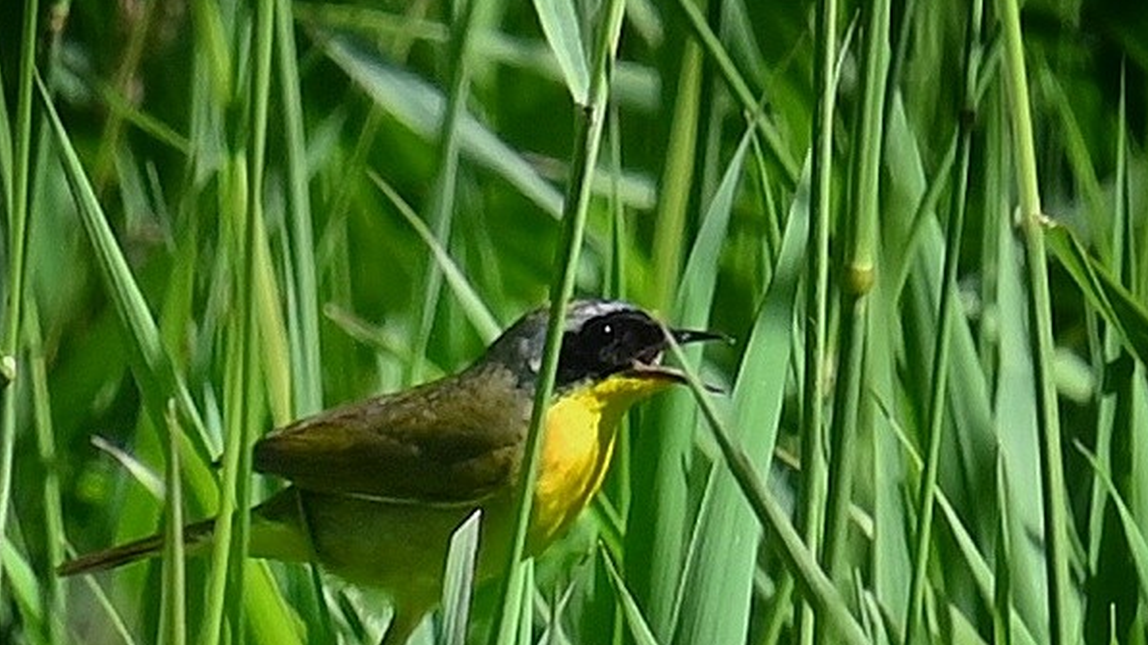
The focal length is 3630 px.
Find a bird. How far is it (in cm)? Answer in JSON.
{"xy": [445, 466], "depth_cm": 62.9}
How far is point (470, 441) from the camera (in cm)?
62.4
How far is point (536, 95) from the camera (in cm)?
76.9
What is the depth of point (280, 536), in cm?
64.2
